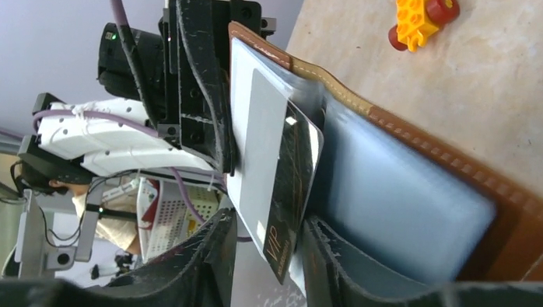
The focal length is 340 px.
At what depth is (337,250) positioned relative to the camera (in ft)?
0.30

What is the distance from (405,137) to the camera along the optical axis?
0.10 meters

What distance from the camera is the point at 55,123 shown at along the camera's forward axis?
1.424 feet

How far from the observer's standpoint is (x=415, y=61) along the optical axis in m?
0.34

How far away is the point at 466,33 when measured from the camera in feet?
0.94

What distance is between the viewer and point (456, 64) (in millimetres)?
291

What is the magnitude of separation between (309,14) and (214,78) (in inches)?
18.37

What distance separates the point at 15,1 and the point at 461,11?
686 mm

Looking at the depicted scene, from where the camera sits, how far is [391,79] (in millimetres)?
367

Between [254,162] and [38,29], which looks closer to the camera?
[254,162]

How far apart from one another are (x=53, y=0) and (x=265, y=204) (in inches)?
25.69

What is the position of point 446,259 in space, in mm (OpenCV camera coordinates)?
(44, 27, 82)

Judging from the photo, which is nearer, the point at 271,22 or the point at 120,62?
the point at 271,22

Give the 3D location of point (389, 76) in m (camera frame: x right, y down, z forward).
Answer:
(0.130, -0.084, 0.371)

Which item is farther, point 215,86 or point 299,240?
point 215,86

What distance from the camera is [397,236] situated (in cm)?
9.4

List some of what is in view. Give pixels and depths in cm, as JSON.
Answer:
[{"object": "single brown wallet", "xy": [412, 197], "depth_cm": 8.8}]

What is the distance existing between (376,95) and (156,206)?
684 mm
